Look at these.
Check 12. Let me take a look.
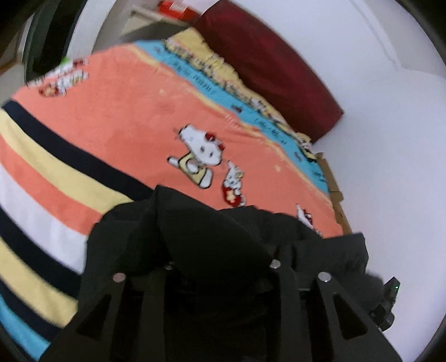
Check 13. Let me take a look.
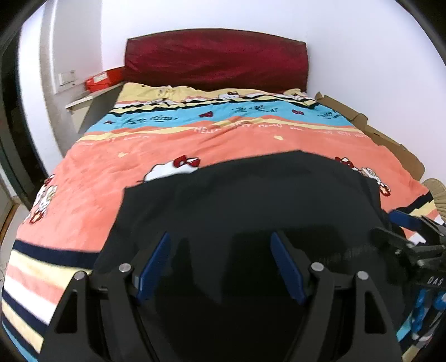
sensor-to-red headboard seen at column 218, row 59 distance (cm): 95.7
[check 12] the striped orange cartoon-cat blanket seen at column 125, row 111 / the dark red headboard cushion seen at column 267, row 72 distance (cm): 114.2
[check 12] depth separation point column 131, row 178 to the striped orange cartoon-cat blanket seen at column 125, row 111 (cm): 5.8
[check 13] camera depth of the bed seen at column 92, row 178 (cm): 36.0
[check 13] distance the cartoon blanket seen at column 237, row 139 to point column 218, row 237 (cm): 45.4
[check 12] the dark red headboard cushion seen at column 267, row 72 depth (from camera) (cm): 102.6
